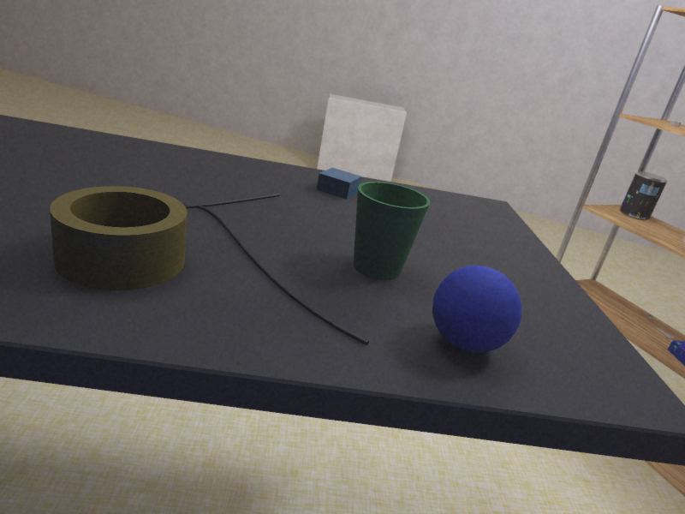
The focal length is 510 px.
* **the cup at pixel x=386, y=228 z distance from camera (millimeters):** 467
* **the block at pixel x=338, y=182 z distance from camera (millimeters):** 688
* **the point at x=358, y=260 z distance from camera (millimeters):** 501
* **the point at x=561, y=341 z distance from camera (millimeters):** 455
* **the point at x=145, y=194 z distance from camera (millimeters):** 461
* **the point at x=285, y=423 z distance from camera (millimeters):** 1129
